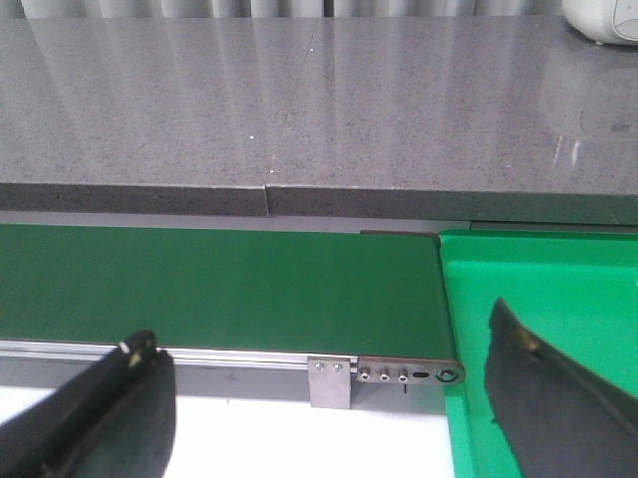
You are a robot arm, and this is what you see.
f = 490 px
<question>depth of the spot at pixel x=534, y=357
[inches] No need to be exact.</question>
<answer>4 in</answer>
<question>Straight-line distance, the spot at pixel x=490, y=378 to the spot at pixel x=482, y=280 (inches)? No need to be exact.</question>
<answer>18 in</answer>
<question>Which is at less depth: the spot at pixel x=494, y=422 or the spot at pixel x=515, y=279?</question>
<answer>the spot at pixel x=494, y=422</answer>
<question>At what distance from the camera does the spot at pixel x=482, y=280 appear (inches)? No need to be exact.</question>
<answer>21 in</answer>
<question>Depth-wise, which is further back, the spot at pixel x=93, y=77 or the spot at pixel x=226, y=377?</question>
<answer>the spot at pixel x=93, y=77</answer>
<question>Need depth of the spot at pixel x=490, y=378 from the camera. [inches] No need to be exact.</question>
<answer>4 in</answer>
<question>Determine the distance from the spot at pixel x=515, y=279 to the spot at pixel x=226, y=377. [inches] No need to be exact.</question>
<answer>13 in</answer>
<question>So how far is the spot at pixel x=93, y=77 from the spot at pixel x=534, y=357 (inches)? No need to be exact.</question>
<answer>34 in</answer>
